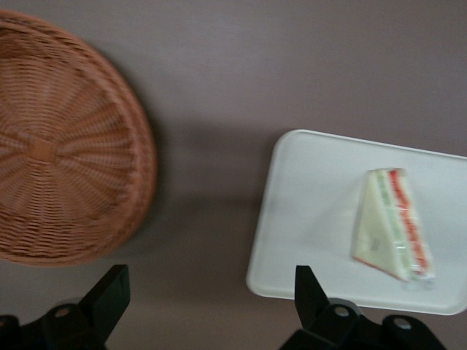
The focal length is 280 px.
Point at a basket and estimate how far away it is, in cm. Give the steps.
Position in the image: (58, 146)
Opposite edges: (78, 39), (78, 262)
Size in pixels = 262 - 39 = 223 px
Physical size: about 25.9 cm
Depth = focal length * physical size / size in pixels = 280 * 25.9 / 223 = 32.5 cm
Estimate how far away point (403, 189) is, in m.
0.39
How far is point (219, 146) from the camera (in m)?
0.37
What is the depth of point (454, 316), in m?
0.48
